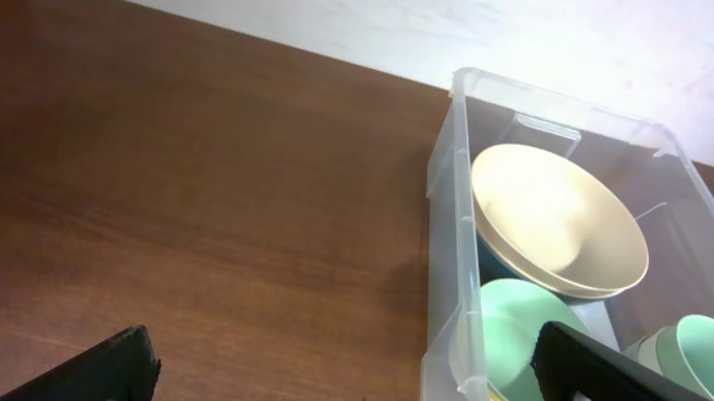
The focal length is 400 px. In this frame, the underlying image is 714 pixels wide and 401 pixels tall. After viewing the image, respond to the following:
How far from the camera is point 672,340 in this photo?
0.288 meters

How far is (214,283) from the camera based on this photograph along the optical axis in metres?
0.369

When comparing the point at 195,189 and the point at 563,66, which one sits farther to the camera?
the point at 563,66

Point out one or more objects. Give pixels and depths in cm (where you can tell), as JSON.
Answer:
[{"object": "cream bowl", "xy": [555, 222], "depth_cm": 49.0}, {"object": "container", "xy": [444, 193]}]

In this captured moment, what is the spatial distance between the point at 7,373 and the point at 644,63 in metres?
0.843

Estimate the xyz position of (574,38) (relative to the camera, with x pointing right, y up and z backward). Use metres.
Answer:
(0.326, 0.243, -0.601)

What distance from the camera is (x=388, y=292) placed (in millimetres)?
407

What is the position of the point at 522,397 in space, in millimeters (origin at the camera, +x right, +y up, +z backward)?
(142, -170, -341)

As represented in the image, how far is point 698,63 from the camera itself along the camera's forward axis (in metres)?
0.604

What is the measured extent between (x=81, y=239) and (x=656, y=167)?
63.5 cm

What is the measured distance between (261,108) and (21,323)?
352 mm

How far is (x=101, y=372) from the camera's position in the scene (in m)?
0.073

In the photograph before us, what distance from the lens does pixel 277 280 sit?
38.6 cm

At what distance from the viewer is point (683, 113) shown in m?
0.661

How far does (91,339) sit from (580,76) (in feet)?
2.395

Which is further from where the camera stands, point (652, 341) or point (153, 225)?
point (153, 225)

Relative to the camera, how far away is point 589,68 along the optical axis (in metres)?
0.629

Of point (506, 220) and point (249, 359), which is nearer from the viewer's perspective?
point (249, 359)
